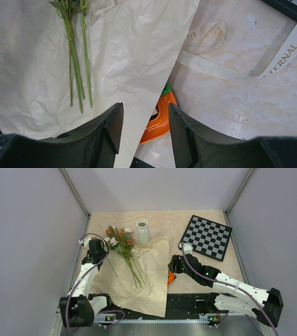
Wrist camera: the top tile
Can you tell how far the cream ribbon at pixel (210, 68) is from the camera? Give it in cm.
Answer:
26.9 centimeters.
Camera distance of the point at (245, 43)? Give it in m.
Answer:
About 0.255 meters.
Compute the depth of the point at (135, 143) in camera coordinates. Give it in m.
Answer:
Looks like 0.266 meters.
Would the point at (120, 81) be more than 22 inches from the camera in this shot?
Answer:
no
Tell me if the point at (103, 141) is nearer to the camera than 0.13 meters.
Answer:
yes
